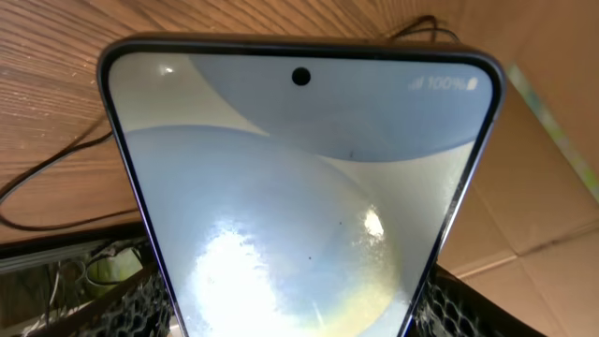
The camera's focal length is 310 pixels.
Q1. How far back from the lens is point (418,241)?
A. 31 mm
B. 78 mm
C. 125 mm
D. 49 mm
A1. B

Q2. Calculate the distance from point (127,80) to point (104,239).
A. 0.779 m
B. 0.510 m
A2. B

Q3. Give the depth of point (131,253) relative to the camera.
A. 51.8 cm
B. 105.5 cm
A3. A

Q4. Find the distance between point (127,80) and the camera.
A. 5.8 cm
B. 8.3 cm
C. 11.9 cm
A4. A

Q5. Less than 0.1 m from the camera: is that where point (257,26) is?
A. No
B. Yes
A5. A

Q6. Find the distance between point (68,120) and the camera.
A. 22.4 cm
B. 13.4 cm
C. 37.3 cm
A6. A

